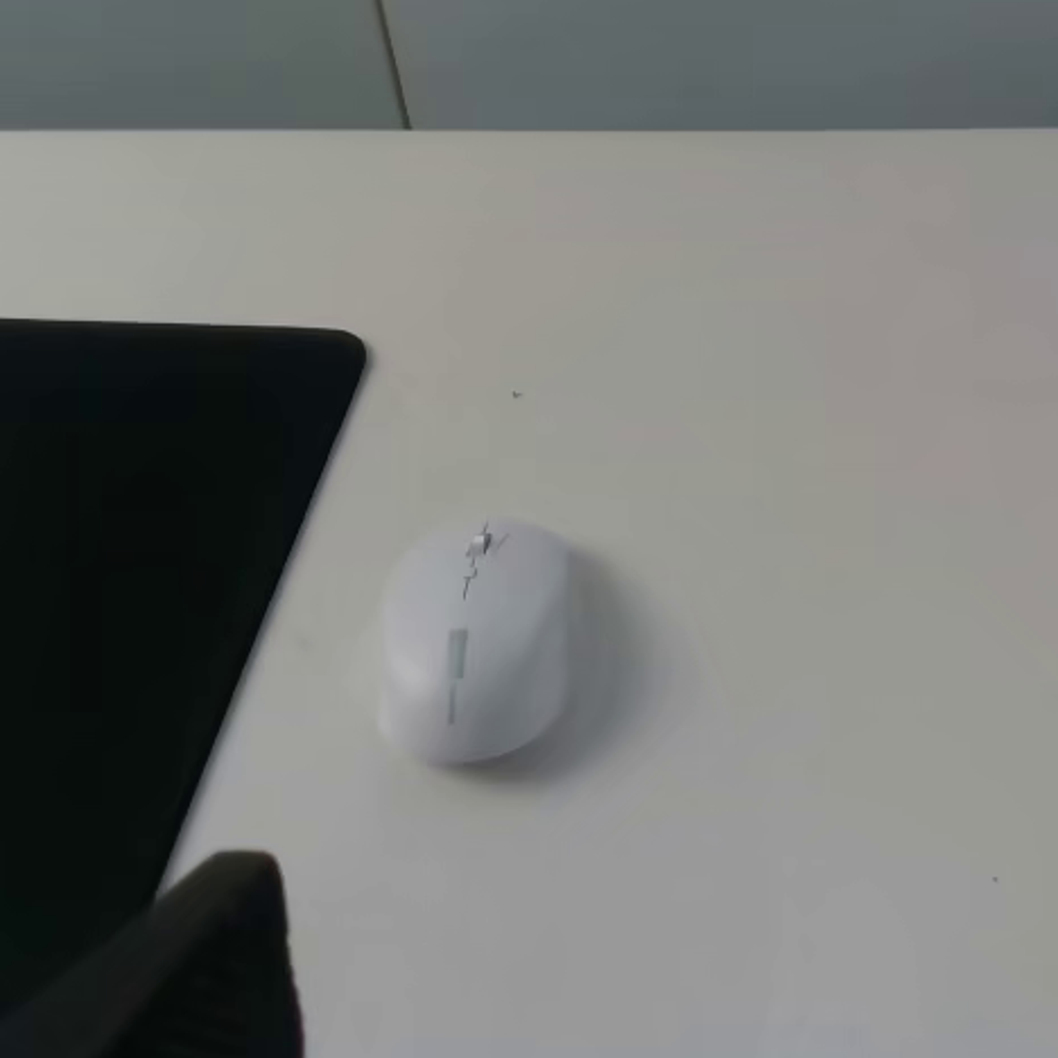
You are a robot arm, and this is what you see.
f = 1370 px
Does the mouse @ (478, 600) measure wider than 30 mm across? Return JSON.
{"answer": true}
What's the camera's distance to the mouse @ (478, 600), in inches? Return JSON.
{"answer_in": 16.1}
